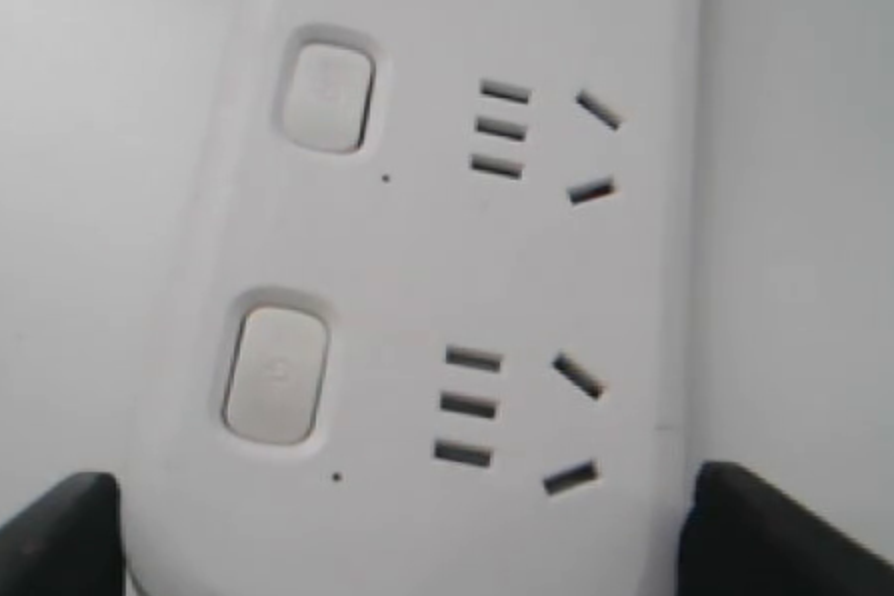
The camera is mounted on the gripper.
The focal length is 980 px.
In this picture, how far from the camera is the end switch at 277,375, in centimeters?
12.3 centimeters.
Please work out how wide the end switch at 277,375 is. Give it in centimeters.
1.1 centimeters.
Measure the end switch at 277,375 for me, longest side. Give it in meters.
0.018 meters.
